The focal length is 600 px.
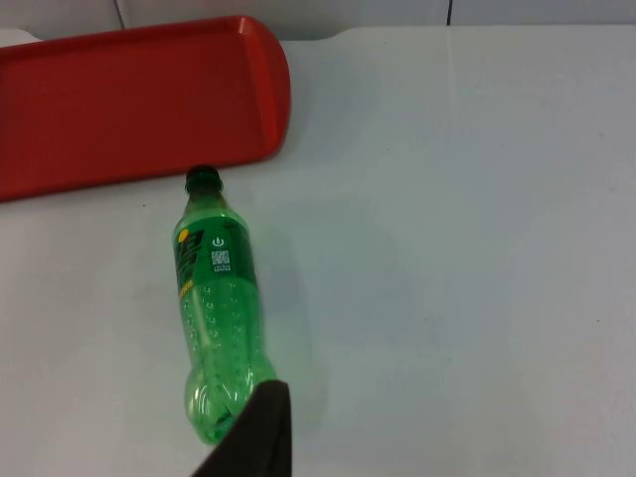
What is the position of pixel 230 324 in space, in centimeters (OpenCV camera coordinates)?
(-5.8, 4.6, 40.3)

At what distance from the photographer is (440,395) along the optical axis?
423 mm

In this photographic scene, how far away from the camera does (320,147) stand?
0.595 m

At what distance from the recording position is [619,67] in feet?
2.136

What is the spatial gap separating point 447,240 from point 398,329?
0.324 ft

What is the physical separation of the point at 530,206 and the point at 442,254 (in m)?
0.096

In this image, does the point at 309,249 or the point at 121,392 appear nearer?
the point at 121,392

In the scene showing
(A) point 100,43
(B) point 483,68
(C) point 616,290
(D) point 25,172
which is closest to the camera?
(C) point 616,290

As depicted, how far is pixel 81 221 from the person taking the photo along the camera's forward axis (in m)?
0.547

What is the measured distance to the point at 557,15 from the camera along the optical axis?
0.700 meters

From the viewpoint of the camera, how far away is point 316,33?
74.2cm

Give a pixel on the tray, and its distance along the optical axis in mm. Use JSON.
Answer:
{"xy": [267, 90], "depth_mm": 629}

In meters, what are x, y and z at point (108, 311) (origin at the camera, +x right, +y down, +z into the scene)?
(-0.165, 0.044, 0.483)

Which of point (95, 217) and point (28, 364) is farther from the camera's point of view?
point (95, 217)

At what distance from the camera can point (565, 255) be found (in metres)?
0.494

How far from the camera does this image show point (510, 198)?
538mm

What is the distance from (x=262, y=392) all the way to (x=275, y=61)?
57.8cm

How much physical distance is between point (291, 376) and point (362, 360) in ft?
0.173
